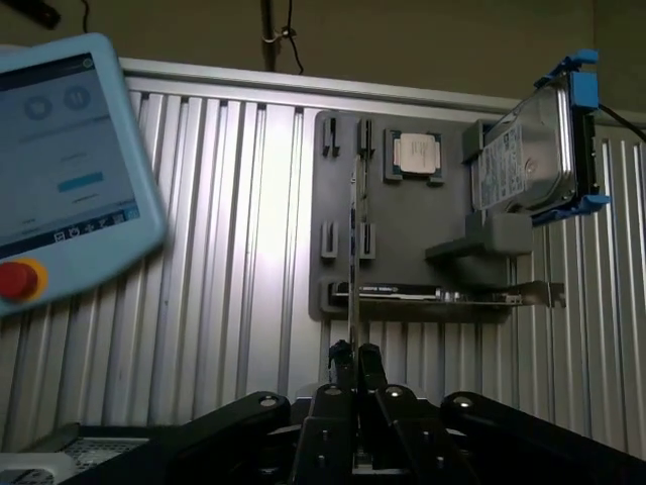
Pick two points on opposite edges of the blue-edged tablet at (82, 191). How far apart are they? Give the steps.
Physical span ≈ 22.9 cm
Endpoints: (82, 35), (82, 289)
Span in pixels = 289 - 35 = 254 px
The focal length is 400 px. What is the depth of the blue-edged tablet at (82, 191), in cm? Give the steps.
Depth = focal length × physical span / span in pixels = 400 × 22.9 / 254 = 36.1 cm
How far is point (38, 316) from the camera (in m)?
0.362
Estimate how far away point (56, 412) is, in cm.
35.0
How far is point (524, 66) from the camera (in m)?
1.435
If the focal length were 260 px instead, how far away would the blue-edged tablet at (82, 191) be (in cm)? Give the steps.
Depth = focal length × physical span / span in pixels = 260 × 22.9 / 254 = 23.4 cm
